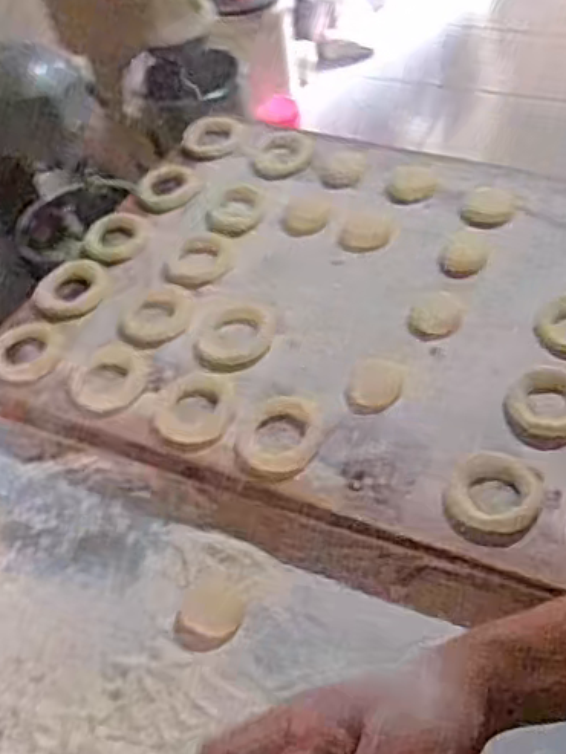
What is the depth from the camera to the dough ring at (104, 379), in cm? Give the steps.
Edge pixels: (70, 379), (148, 379)
Actual size across the view ≈ 6.5 cm
Size in pixels = 148 - 70 = 78 px
Focal length ≈ 860 px
Distance from the camera = focal length × actual size / size in pixels = 860 × 6.5 / 78 = 71.7 cm
